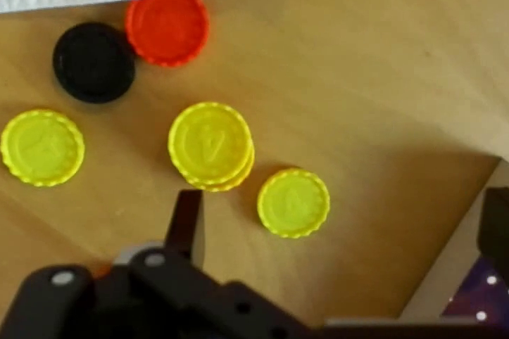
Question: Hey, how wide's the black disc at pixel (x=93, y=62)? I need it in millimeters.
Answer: Approximately 31 mm.

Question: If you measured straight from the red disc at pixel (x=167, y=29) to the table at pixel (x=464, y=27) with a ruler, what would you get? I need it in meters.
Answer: Estimated: 0.120 m.

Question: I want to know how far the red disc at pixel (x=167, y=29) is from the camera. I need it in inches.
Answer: Close to 7.8 in.

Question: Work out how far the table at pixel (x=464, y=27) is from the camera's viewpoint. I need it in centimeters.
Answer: Somewhere near 21.1 cm.

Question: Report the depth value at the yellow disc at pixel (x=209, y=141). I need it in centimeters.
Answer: Its depth is about 19.8 cm.

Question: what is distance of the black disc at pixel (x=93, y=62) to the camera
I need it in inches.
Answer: Maybe 7.9 in.

